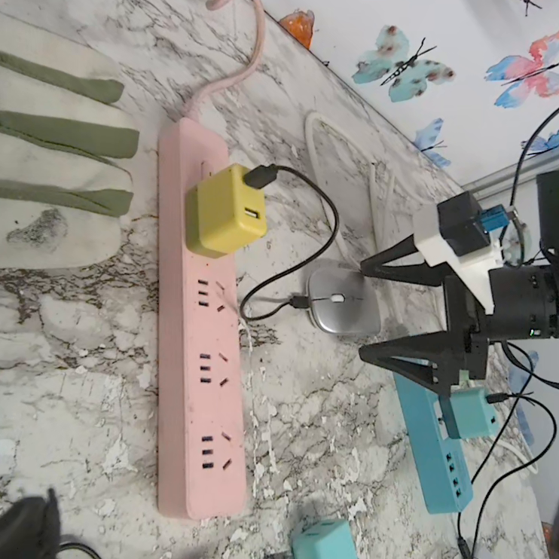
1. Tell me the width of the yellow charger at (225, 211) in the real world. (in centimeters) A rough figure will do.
5 centimeters
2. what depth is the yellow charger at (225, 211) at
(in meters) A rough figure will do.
0.29 meters
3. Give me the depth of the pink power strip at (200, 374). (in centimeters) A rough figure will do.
29 centimeters
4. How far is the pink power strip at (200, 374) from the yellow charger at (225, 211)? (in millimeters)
87 millimeters
